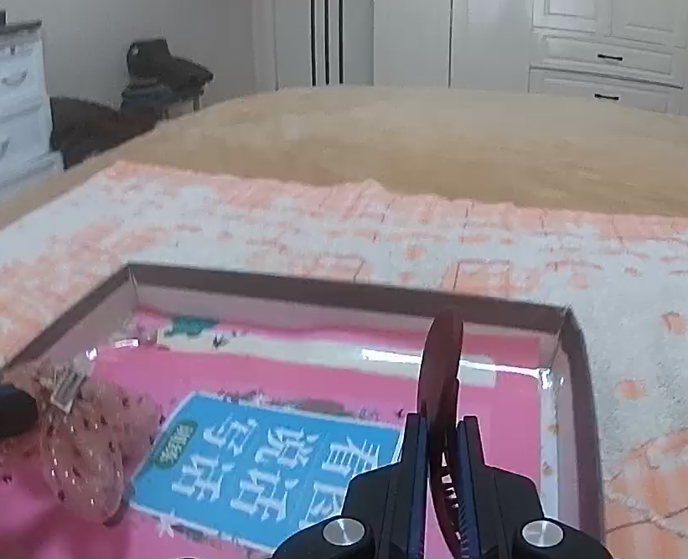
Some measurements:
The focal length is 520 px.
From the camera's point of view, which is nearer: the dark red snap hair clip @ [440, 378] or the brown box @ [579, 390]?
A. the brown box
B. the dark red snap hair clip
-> B
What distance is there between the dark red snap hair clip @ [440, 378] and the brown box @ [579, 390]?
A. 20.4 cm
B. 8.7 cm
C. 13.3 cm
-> C
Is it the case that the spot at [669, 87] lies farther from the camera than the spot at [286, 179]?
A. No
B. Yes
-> B
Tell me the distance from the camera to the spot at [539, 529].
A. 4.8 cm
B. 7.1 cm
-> B
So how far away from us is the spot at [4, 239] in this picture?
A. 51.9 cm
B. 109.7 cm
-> A
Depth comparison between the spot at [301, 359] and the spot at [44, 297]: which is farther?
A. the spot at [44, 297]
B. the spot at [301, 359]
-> A
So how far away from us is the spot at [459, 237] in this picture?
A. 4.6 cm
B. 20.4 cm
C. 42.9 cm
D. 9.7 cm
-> C
